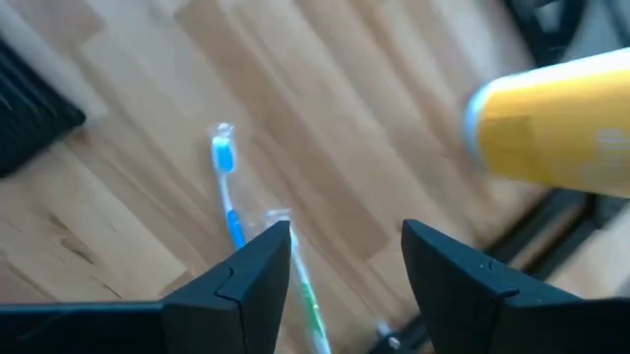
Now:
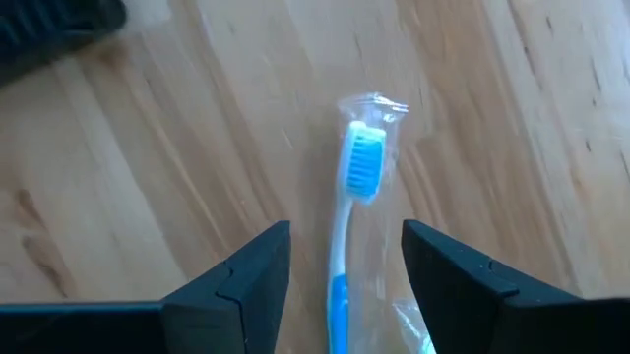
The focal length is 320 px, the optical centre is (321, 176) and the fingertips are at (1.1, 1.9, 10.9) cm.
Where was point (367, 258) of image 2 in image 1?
[242, 200]
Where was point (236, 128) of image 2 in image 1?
[159, 155]
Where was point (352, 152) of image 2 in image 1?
[217, 152]
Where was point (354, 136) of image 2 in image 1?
[216, 144]
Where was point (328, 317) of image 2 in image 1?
[228, 229]
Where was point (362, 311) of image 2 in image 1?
[248, 227]
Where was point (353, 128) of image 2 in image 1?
[215, 140]
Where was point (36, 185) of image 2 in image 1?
[60, 210]
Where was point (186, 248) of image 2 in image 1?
[155, 225]
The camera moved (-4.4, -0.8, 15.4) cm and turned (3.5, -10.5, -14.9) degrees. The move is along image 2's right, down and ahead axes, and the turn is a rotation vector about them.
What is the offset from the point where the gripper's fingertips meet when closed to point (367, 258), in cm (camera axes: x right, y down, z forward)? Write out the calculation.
Match in image 1: (242, 200)
Lens distortion: small
With the camera's turn undone = (242, 200) rotated by (-3.5, 10.5, 14.9) degrees = (295, 205)
Parallax in x = 295 − 367 = -72 px
Pixels from centre = 295 − 321 = -26 px
Depth = (focal length × move right − pixels from centre × move ahead) ÷ parallax = (320 × (-4.4) − (-26) × 15.4) ÷ (-72) = (-1408 − (-400.4)) ÷ (-72) = -1007.6 ÷ (-72) = 14.0 cm
Right of the camera = (x − centre x) × depth ÷ focal length = (367 − 321) × 14.0 ÷ 320 = 2.0 cm
Down from the camera = (y − centre y) × depth ÷ focal length = (258 − 176) × 14.0 ÷ 320 = 3.6 cm
From the fingertips = (right, down, depth) − fingertips = (2.0, 3.6, 14.0) − (1.1, 1.9, 10.9) = (0.9, 1.7, 3.1) cm
Between the fingers? no
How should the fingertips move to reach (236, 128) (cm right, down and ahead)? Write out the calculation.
Match in image 1: (159, 155)
Lens distortion: small, but the shift is too small to rely on once the turn is undone
Depth ≈ 13.4 cm
Right of the camera = (x − centre x) × depth ÷ focal length = (236 − 321) × 13.4 ÷ 320 = -3.6 cm
Down from the camera = (y − centre y) × depth ÷ focal length = (128 − 176) × 13.4 ÷ 320 = -2.0 cm
From the fingertips = (right, down, depth) − fingertips = (-3.6, -2.0, 13.4) − (1.1, 1.9, 10.9) = (-4.7, -3.9, 2.5) cm
Between the fingers? no
